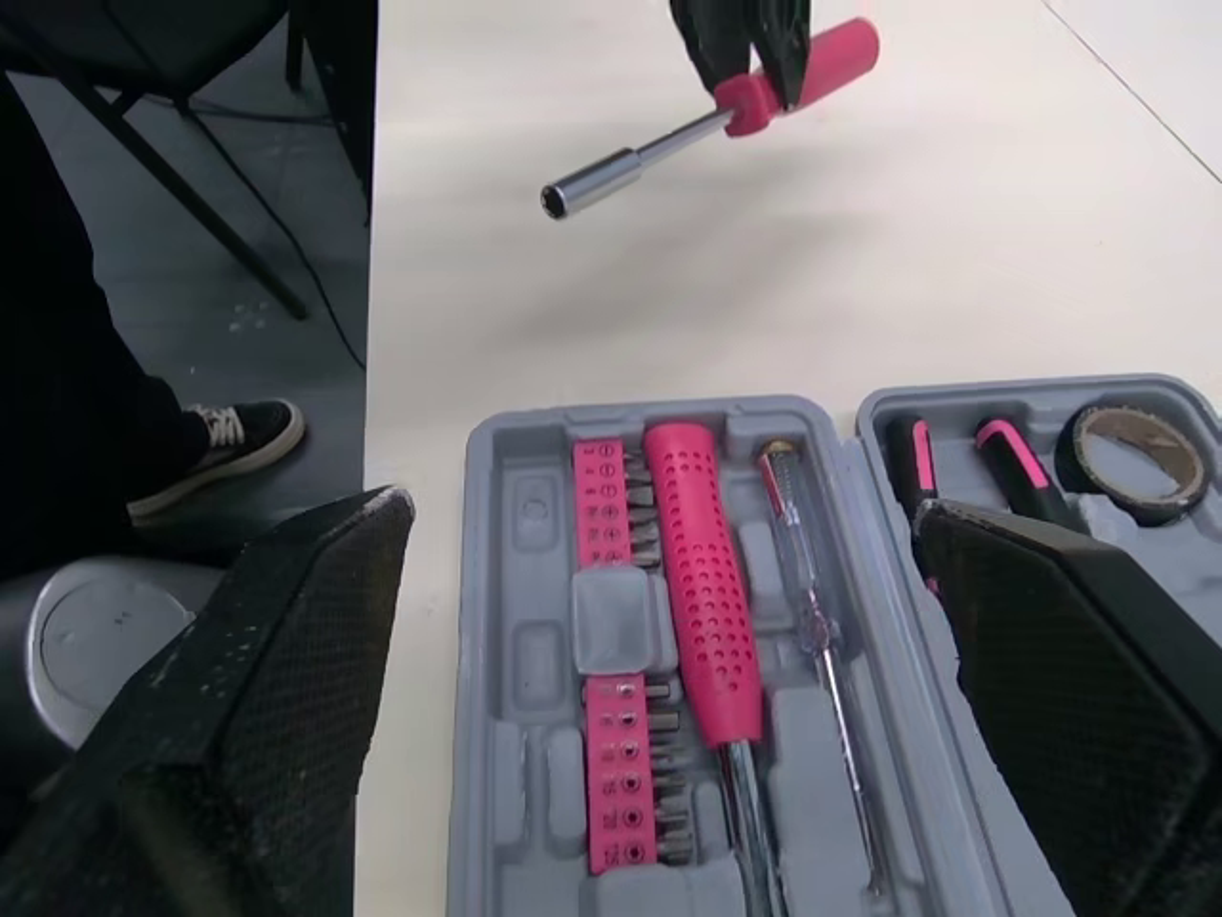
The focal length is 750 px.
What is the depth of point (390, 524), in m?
0.09
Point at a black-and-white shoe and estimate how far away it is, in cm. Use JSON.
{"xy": [256, 434], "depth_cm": 105.7}
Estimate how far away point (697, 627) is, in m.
0.20
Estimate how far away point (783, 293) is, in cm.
30.2
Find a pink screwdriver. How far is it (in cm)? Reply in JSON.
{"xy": [846, 48], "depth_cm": 26.2}
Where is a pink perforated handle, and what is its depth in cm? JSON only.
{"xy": [718, 667], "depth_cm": 19.7}
